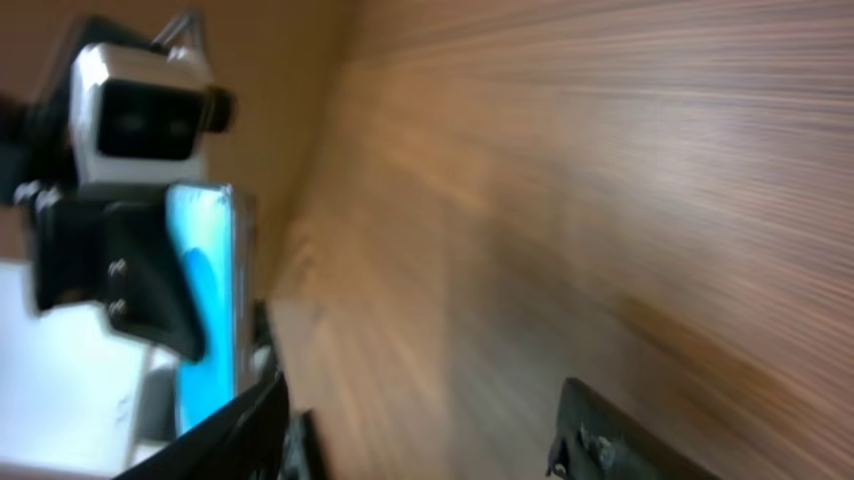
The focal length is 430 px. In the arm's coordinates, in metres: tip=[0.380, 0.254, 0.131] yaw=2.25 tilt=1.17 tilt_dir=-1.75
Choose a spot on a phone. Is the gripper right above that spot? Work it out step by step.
Phone: at (208, 212)
Where the gripper would land: (724, 397)
Gap right in the picture ~ -0.080 m
Gap up in the picture ~ 0.062 m
Picture right, in the arm's axes = (cos(yaw), sin(yaw)) = (cos(2.25), sin(2.25)) = (-0.628, 0.778)
Picture up, in the arm's axes = (-sin(yaw), cos(yaw)) = (-0.778, -0.628)
Move = gap right * picture right + gap up * picture up = -0.080 * (-0.628, 0.778) + 0.062 * (-0.778, -0.628) = (0.002, -0.101) m
New position = tip + move = (0.380, 0.254) + (0.002, -0.101) = (0.382, 0.153) m
Length of the move = sqrt(0.002**2 + (-0.101)**2) = 0.101 m
Lined up (within 0.02 m)? 0.101 >= 0.02, so no
